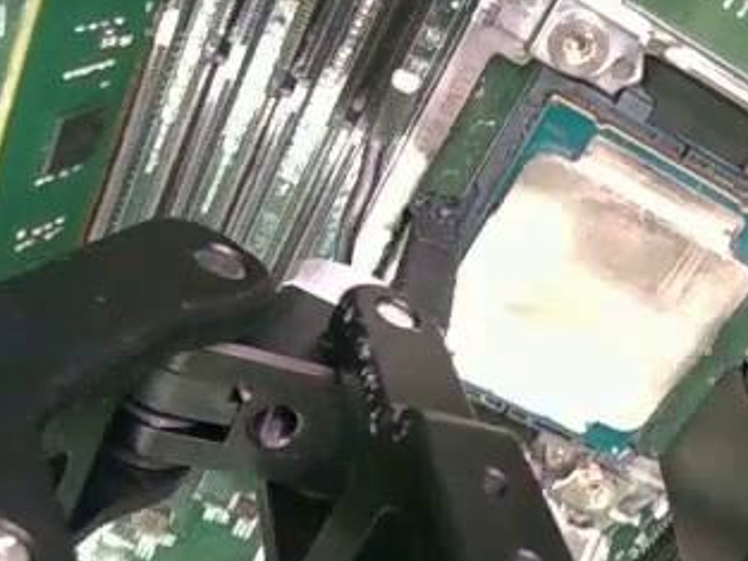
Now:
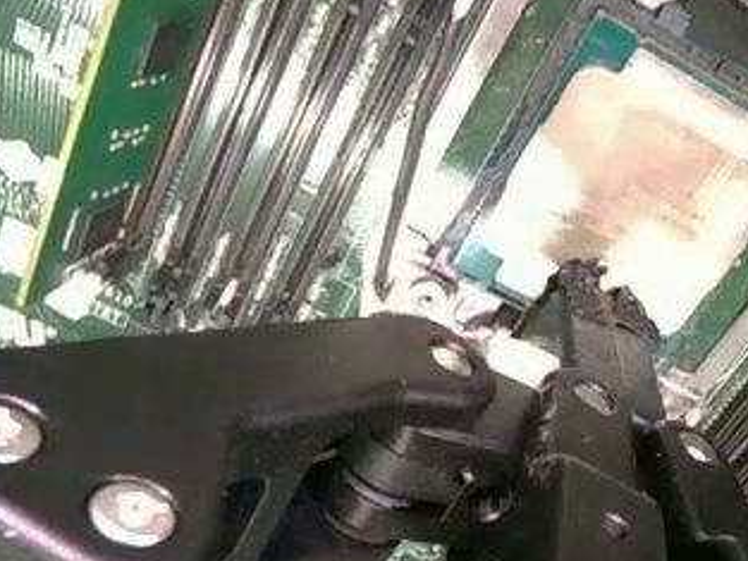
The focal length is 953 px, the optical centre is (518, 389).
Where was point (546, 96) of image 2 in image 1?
[497, 183]
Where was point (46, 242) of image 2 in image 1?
out of view
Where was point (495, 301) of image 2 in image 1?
hidden
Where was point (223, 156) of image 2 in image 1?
hidden
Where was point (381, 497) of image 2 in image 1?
moved
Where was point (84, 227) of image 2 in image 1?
out of view
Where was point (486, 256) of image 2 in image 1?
hidden
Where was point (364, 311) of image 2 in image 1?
hidden
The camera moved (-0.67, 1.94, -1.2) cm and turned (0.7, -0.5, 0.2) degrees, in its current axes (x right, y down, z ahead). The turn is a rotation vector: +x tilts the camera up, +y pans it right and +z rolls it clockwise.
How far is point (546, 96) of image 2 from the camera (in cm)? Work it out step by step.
Same point in image 1: (497, 183)
Lens distortion: small
Corrected for the turn = (497, 183) rotated by (-0.7, 0.5, -0.2) degrees = (505, 195)
Parallax in y = 195 - 96 = 99 px
Pixels from centre = 195 - 389 = -194 px
Depth = (focal length * move down - pixels from centre * move ahead) / parallax = (953 * 1.94 - (-194) * (-1.2)) / 99 = (1848.82 - 232.8) / 99 = 1616.02 / 99 = 16.3 cm
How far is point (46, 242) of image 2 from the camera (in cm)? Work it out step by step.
Same point in image 1: out of view, so can't triangulate
Depth ~ 14.7 cm
